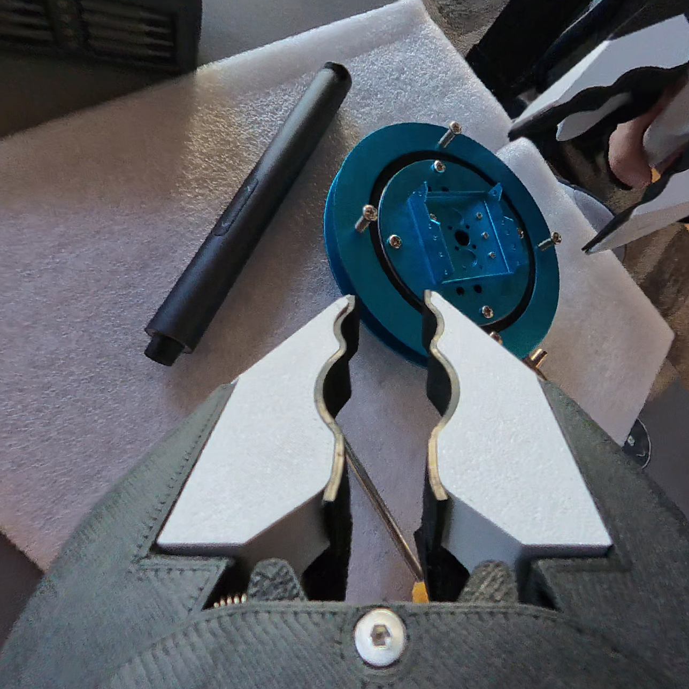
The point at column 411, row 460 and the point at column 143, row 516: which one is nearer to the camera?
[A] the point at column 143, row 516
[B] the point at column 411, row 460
[A] the point at column 143, row 516
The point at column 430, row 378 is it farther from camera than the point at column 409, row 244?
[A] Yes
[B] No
[B] No
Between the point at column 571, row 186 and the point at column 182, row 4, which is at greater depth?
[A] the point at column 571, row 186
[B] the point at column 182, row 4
[A] the point at column 571, row 186
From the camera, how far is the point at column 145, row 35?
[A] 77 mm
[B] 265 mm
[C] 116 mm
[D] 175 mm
[D] 175 mm
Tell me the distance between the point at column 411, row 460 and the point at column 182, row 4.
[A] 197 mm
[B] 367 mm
[A] 197 mm
